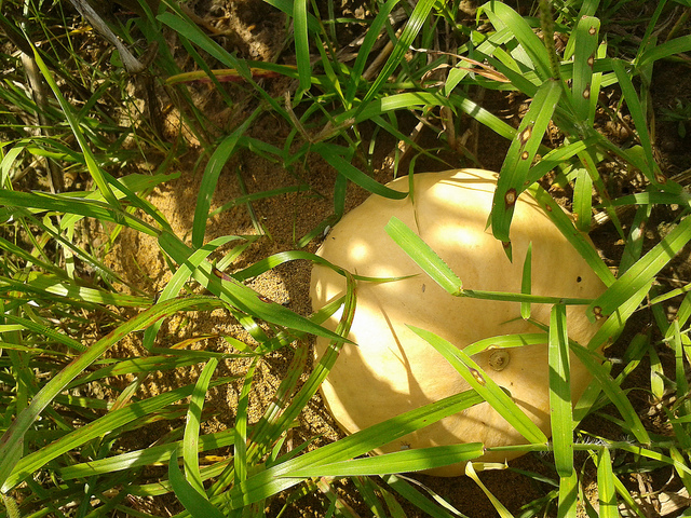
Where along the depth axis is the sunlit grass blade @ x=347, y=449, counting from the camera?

63.5 cm

